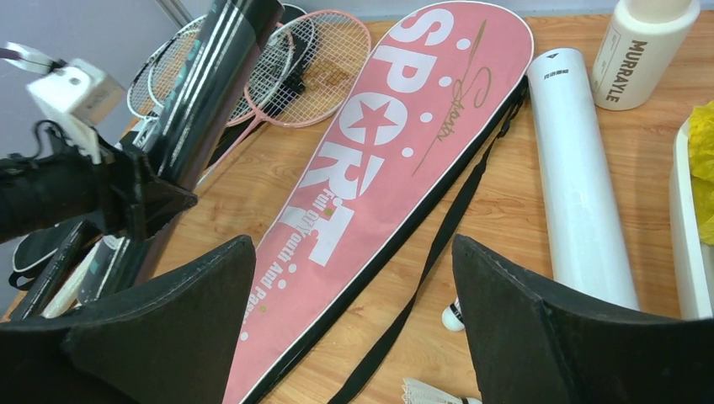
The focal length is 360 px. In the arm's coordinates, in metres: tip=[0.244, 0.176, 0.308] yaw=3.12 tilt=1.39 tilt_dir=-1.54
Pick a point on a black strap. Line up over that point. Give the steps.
Black strap: at (373, 359)
Spot straight below the gripper: (428, 340)
Offset right in the picture ≈ -0.062 m
Offset up in the picture ≈ -0.018 m
Picture right, in the arm's axes = (cos(yaw), sin(yaw)) = (cos(3.12), sin(3.12)) = (-1.000, 0.022)
Picture up, in the arm's axes = (-sin(yaw), cos(yaw)) = (-0.022, -1.000)
Move = offset right * picture right + offset up * picture up = -0.062 * (-1.000, 0.022) + (-0.018) * (-0.022, -1.000) = (0.062, 0.017) m
New position = tip + move = (0.244, 0.176) + (0.062, 0.017) = (0.306, 0.193) m
Length of the move = sqrt(0.062^2 + 0.017^2) = 0.064 m
Lined up before moving (within 0.02 m)? 0.064 >= 0.02, so no
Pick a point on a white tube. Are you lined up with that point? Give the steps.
White tube: at (588, 250)
Spot straight below the gripper: (428, 340)
Offset right in the picture ≈ 0.166 m
Offset up in the picture ≈ 0.067 m
Picture right, in the arm's axes = (cos(yaw), sin(yaw)) = (cos(3.12), sin(3.12)) = (-1.000, 0.022)
Picture up, in the arm's axes = (-sin(yaw), cos(yaw)) = (-0.022, -1.000)
Move = offset right * picture right + offset up * picture up = 0.166 * (-1.000, 0.022) + 0.067 * (-0.022, -1.000) = (-0.167, -0.063) m
New position = tip + move = (0.244, 0.176) + (-0.167, -0.063) = (0.077, 0.113) m
Length of the move = sqrt((-0.167)^2 + (-0.063)^2) = 0.178 m
Lined up (within 0.02 m)? 0.178 >= 0.02, so no
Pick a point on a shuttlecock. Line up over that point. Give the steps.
Shuttlecock: at (452, 319)
Spot straight below the gripper: (428, 340)
Offset right in the picture ≈ 0.030 m
Offset up in the picture ≈ 0.017 m
Picture right, in the arm's axes = (cos(yaw), sin(yaw)) = (cos(3.12), sin(3.12)) = (-1.000, 0.022)
Picture up, in the arm's axes = (-sin(yaw), cos(yaw)) = (-0.022, -1.000)
Move = offset right * picture right + offset up * picture up = 0.030 * (-1.000, 0.022) + 0.017 * (-0.022, -1.000) = (-0.030, -0.016) m
New position = tip + move = (0.244, 0.176) + (-0.030, -0.016) = (0.214, 0.160) m
Length of the move = sqrt((-0.030)^2 + (-0.016)^2) = 0.034 m
Lined up before moving (within 0.02 m)? 0.034 >= 0.02, so no
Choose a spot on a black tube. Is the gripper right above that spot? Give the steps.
Black tube: at (239, 23)
Spot straight below the gripper: (428, 340)
Offset right in the picture ≈ -0.132 m
Offset up in the picture ≈ 0.275 m
Picture right, in the arm's axes = (cos(yaw), sin(yaw)) = (cos(3.12), sin(3.12)) = (-1.000, 0.022)
Picture up, in the arm's axes = (-sin(yaw), cos(yaw)) = (-0.022, -1.000)
Move = offset right * picture right + offset up * picture up = -0.132 * (-1.000, 0.022) + 0.275 * (-0.022, -1.000) = (0.126, -0.278) m
New position = tip + move = (0.244, 0.176) + (0.126, -0.278) = (0.370, -0.102) m
Length of the move = sqrt(0.126^2 + (-0.278)^2) = 0.305 m
Lined up (within 0.02 m)? 0.305 >= 0.02, so no
